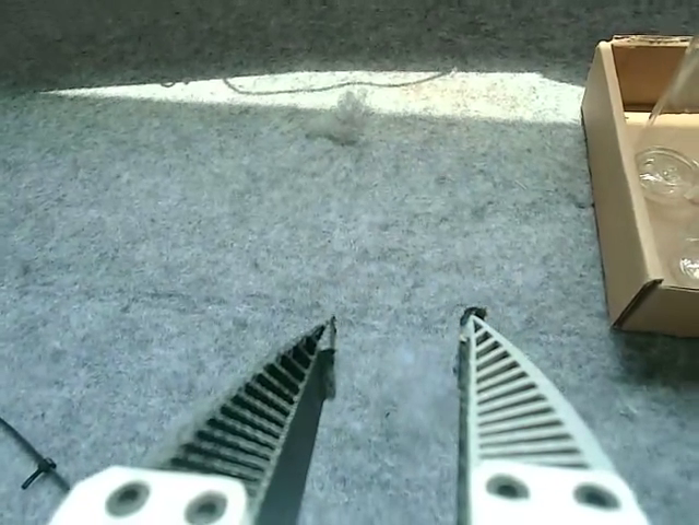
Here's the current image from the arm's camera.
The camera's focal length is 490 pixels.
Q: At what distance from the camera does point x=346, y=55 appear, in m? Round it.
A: 0.34 meters
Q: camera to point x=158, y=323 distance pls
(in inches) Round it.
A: 10 inches
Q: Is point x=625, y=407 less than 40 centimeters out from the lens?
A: yes
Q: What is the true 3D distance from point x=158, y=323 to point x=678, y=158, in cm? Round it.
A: 28 centimeters
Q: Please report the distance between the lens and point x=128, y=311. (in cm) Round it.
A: 25 centimeters
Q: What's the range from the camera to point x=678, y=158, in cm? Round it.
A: 26 centimeters
